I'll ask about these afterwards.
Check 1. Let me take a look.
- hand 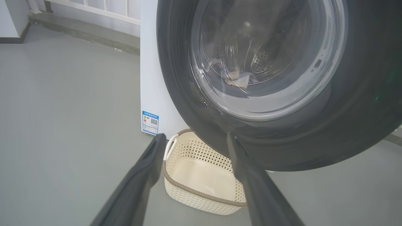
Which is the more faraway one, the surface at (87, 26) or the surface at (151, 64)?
surface at (87, 26)
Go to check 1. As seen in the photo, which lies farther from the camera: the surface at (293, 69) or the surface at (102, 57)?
surface at (102, 57)
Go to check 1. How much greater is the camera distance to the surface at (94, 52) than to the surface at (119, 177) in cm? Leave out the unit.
56.2
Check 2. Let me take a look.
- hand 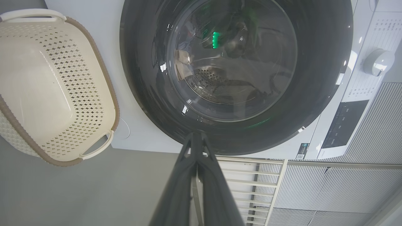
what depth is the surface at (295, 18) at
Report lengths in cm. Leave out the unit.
28.5
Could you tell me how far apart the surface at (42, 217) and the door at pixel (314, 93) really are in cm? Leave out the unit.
69.3
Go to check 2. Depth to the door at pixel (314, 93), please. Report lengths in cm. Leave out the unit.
31.8
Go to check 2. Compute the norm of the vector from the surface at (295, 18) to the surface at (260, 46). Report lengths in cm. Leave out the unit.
7.9
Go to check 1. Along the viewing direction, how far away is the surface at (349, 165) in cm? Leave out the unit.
78.6
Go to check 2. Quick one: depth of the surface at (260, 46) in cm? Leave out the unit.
34.2
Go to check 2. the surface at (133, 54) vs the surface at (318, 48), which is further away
surface at (133, 54)
